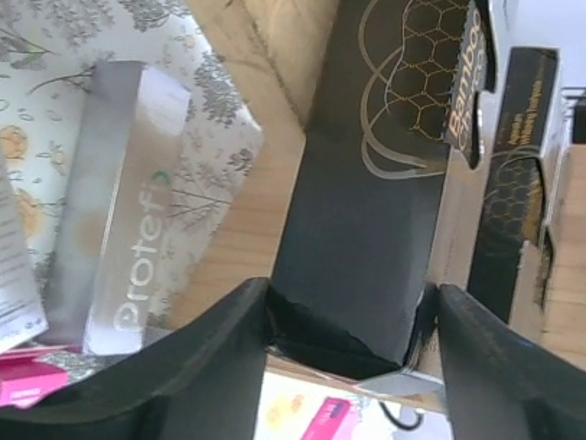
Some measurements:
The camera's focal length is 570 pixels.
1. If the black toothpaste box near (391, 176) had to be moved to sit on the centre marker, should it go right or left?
left
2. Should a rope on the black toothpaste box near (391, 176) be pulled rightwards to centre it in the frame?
no
